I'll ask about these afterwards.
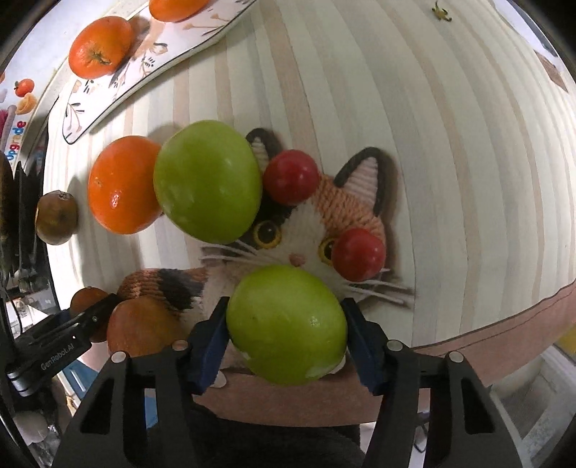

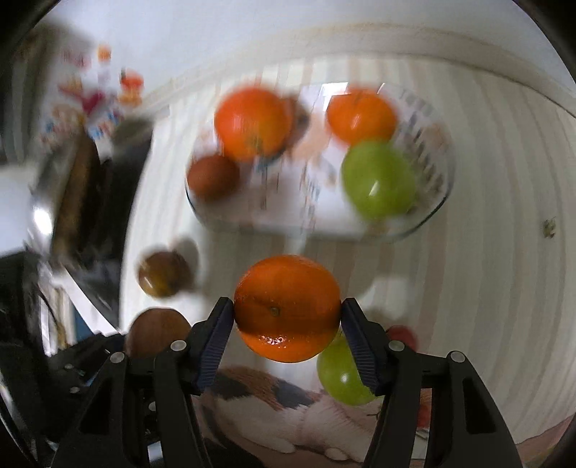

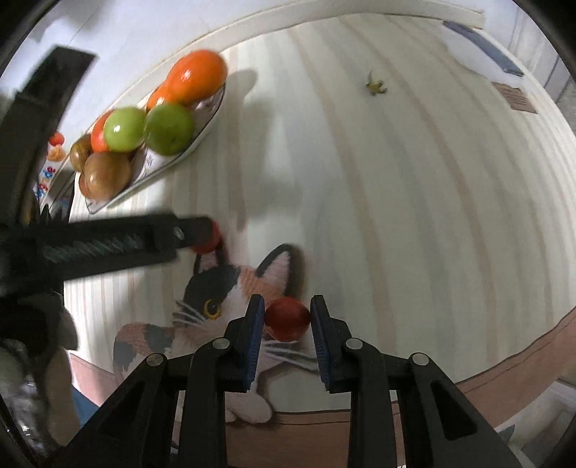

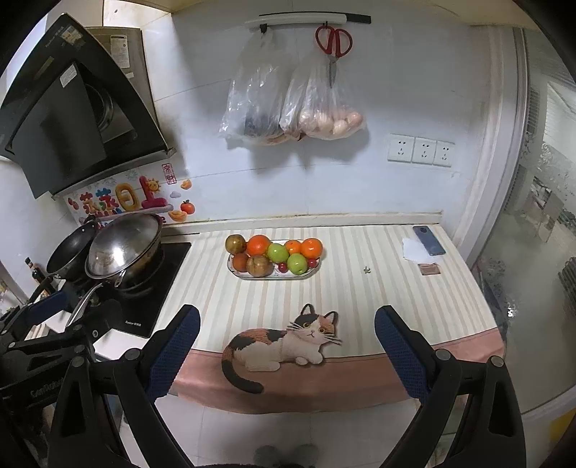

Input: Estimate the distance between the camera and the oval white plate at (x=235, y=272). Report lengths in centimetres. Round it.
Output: The oval white plate at (x=235, y=272) is at a depth of 64 centimeters.
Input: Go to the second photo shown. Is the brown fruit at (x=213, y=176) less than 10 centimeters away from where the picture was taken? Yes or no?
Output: No
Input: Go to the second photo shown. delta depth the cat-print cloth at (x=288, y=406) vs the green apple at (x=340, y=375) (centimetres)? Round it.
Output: The distance from the camera to the cat-print cloth at (x=288, y=406) exceeds that to the green apple at (x=340, y=375) by 5 centimeters.
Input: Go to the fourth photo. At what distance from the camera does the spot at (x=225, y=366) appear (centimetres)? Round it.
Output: From where the picture was taken, the spot at (x=225, y=366) is about 45 centimeters away.
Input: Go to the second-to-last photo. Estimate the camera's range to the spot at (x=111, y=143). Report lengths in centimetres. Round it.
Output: From the look of it, the spot at (x=111, y=143) is 17 centimeters from the camera.
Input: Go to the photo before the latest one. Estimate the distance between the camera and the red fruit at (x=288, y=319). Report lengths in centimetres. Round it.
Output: The red fruit at (x=288, y=319) lies at roughly 12 centimeters from the camera.
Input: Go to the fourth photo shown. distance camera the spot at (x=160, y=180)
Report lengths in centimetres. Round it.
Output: In camera coordinates, the spot at (x=160, y=180) has a depth of 71 centimeters.
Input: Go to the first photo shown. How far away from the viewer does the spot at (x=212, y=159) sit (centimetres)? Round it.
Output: The spot at (x=212, y=159) sits 8 centimeters from the camera.
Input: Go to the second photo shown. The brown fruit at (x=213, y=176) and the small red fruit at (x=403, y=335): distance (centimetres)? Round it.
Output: As the crow flies, the brown fruit at (x=213, y=176) to the small red fruit at (x=403, y=335) is 22 centimeters.
